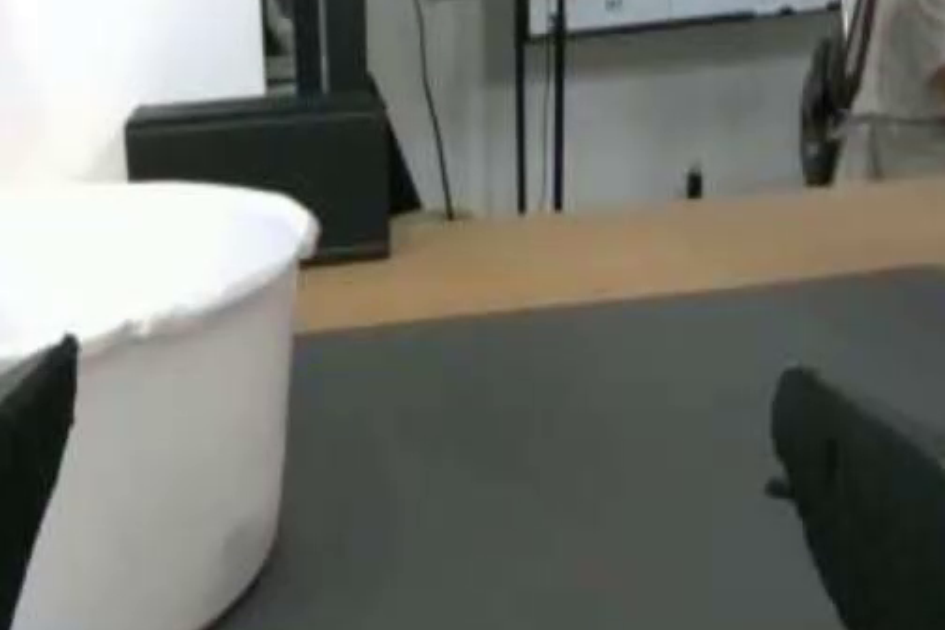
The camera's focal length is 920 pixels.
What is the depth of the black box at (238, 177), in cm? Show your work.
Physical size ≈ 20.2 cm
Edge pixels: (130, 177), (390, 177)
Apparent size = 390 - 130 = 260 px
Distance from the camera = focal length · physical size / apparent size = 920 · 20.2 / 260 = 71.5 cm
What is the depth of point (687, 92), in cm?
317.9
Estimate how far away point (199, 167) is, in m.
0.703
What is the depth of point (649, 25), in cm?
289.2
